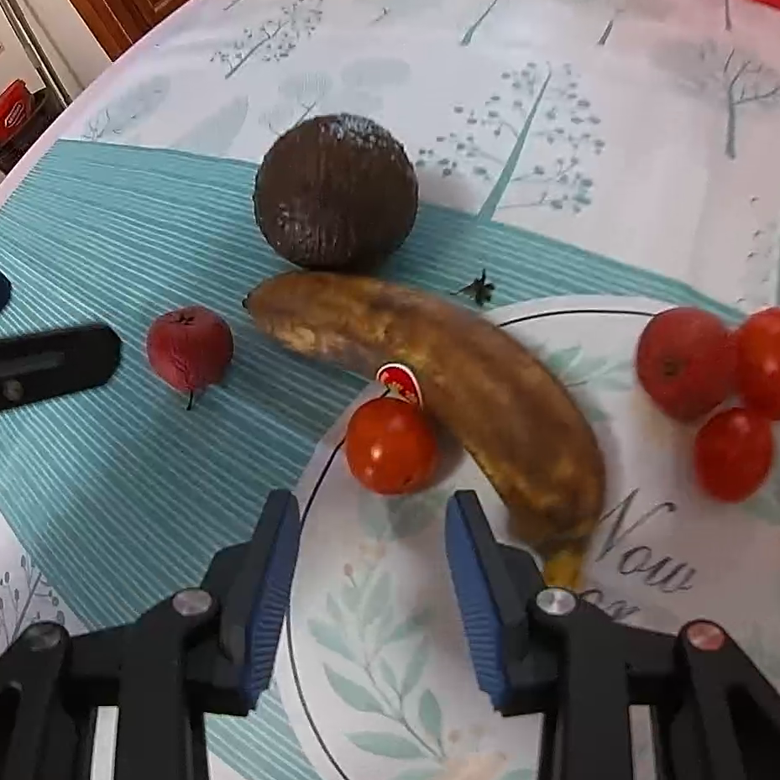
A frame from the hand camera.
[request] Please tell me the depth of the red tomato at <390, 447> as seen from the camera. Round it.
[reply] About 15 cm.
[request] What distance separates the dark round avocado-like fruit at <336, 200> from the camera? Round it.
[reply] About 16 cm.
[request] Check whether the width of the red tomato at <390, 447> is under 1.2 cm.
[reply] No.
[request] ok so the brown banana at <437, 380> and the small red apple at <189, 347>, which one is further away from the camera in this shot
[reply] The small red apple.
